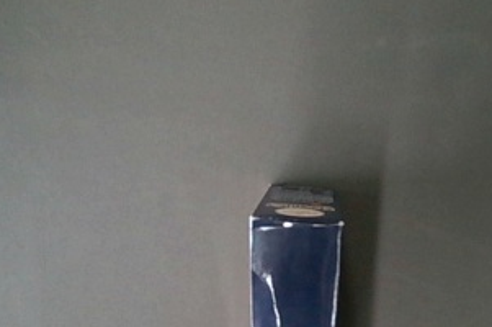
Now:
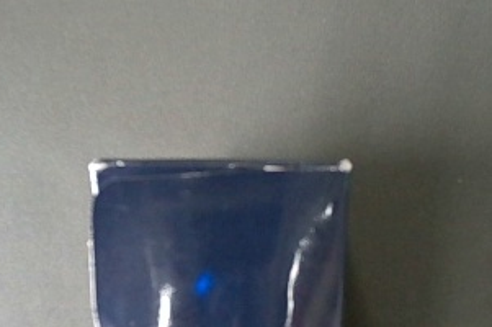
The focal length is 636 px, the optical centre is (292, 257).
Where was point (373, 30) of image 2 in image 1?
[357, 110]
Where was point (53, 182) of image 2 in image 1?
[174, 192]
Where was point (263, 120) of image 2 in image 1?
[296, 158]
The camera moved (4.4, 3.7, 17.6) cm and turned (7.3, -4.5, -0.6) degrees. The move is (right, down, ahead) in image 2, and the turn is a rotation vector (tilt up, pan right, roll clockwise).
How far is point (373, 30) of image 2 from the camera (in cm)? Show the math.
In image 1: (357, 110)
Lens distortion: small
Corrected for the turn = (357, 110) rotated by (-7.3, 4.5, 0.6) degrees = (407, 193)
Parallax in y = 193 − 30 = 163 px
Pixels from centre = 193 − 257 = -64 px
Depth = (focal length × move down − pixels from centre × move ahead) ÷ parallax = (636 × 3.7 − (-64) × 17.6) ÷ 163 = (2353.2 − (-1126.4)) ÷ 163 = 3479.6 ÷ 163 = 21.3 cm
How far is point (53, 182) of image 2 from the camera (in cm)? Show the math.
In image 1: (174, 192)
Lens distortion: small
Corrected for the turn = (174, 192) rotated by (-7.3, 4.5, 0.6) degrees = (226, 273)
Parallax in x = 226 − 53 = 173 px
Pixels from centre = 226 − 292 = -66 px
Depth = (focal length × move right − pixels from centre × move ahead) ÷ parallax = (636 × 4.4 − (-66) × 17.6) ÷ 173 = (2798.4 − (-1161.6)) ÷ 173 = 3960 ÷ 173 = 22.9 cm
